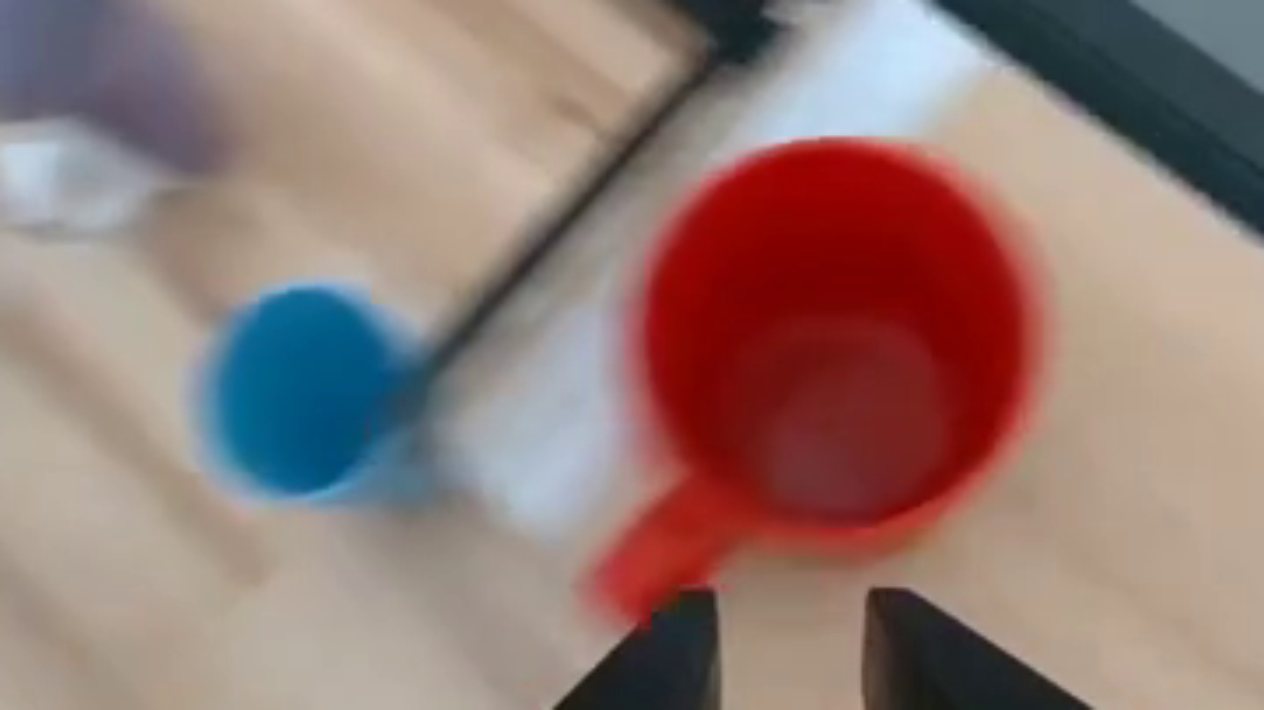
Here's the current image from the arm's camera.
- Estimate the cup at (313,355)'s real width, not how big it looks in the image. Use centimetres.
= 7.8
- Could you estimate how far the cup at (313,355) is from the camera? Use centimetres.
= 43.3
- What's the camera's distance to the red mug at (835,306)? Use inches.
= 12.8
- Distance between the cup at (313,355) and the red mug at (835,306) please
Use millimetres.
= 215
